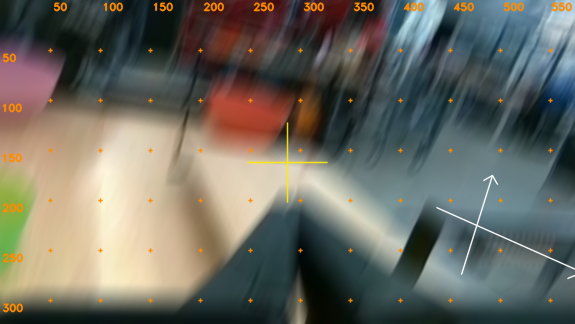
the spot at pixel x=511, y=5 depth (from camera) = 16.8 feet.
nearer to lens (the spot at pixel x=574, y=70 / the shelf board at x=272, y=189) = The shelf board at x=272, y=189.
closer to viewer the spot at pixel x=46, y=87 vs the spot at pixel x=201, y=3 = The spot at pixel x=46, y=87.
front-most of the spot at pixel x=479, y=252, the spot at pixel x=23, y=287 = The spot at pixel x=23, y=287.
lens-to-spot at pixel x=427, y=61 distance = 11.5 feet.
